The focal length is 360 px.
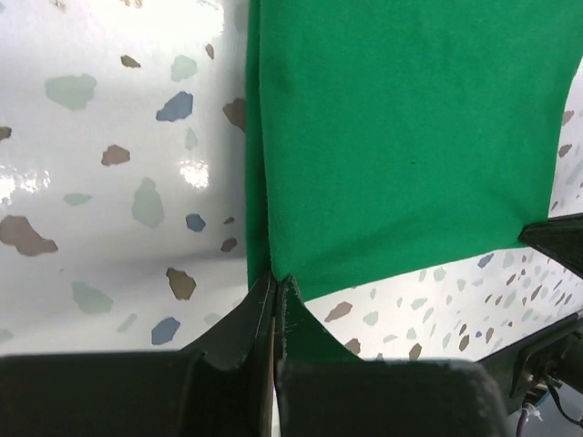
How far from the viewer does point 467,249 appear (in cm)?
23.3

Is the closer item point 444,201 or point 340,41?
point 340,41

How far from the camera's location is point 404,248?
20.3 cm

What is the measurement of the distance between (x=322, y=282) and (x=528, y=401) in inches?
18.38

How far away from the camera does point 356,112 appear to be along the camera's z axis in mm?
168

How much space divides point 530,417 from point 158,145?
591 millimetres

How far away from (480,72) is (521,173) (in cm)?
7.6

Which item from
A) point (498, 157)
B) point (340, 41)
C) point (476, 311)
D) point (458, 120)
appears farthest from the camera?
point (476, 311)

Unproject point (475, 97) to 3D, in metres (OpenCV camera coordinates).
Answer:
(0.100, -0.070, 0.199)

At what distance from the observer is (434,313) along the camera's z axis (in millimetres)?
286

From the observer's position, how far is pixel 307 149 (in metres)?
0.160

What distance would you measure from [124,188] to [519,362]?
0.453m

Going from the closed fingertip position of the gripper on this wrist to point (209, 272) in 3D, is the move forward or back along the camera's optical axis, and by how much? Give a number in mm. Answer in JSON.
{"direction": "forward", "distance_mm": 23}

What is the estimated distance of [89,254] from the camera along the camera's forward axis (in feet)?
0.462

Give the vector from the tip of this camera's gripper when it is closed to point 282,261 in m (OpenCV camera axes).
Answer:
(0.002, -0.007, 0.006)

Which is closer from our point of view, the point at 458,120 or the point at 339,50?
the point at 339,50

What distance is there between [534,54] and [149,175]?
9.04 inches

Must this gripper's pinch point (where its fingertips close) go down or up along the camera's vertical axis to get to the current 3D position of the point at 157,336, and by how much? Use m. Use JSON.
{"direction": "down", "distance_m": 0.031}

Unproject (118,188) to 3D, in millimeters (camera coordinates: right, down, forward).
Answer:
(-70, -13, 138)

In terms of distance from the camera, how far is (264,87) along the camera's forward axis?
145mm

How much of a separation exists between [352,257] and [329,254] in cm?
1.5

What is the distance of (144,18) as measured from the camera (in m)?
0.122

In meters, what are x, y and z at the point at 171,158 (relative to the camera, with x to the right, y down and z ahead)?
(-0.051, -0.025, 0.144)

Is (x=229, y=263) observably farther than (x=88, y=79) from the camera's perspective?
Yes

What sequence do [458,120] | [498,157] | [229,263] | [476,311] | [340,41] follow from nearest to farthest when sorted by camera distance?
[340,41]
[229,263]
[458,120]
[498,157]
[476,311]

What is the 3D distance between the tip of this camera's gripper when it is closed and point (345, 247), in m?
0.046

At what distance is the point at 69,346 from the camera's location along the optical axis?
0.492 feet
